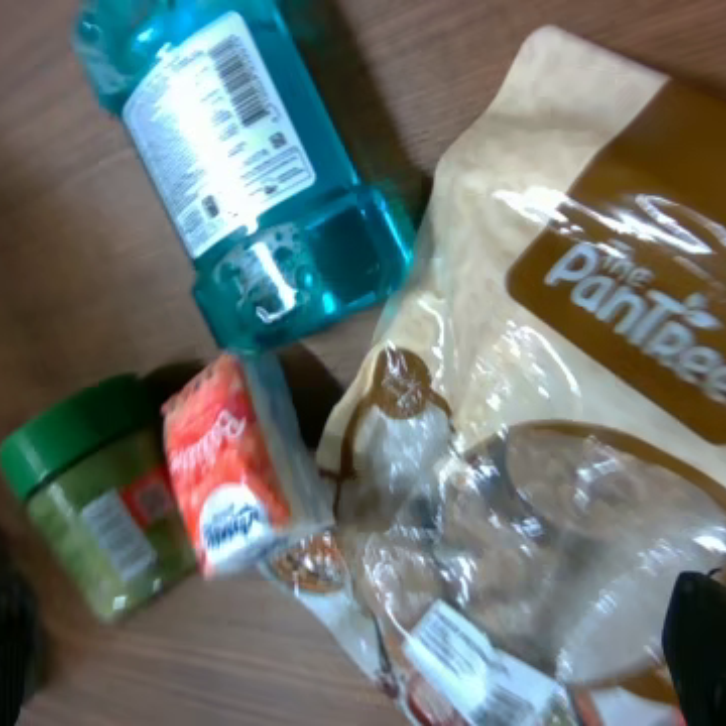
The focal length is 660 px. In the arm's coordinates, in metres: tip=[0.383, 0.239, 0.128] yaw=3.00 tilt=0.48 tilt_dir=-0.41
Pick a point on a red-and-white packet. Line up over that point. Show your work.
Red-and-white packet: at (257, 501)
Going straight down, the gripper lands at: (517, 391)
Error right in the picture ≈ -0.082 m
Error up in the picture ≈ -0.050 m
Picture right, in the arm's axes = (cos(yaw), sin(yaw)) = (cos(3.00), sin(3.00)) = (-0.990, 0.141)
Picture up, in the arm's axes = (-sin(yaw), cos(yaw)) = (-0.141, -0.990)
Move = error right × picture right + error up × picture up = -0.082 × (-0.990, 0.141) + (-0.050) × (-0.141, -0.990) = (0.088, 0.038) m
Target = tip + move = (0.383, 0.239) + (0.088, 0.038) = (0.471, 0.277) m
Distance to move = √(0.088² + 0.038²) = 0.096 m
Lined up already (within 0.02 m)? 0.096 ≥ 0.02, so no
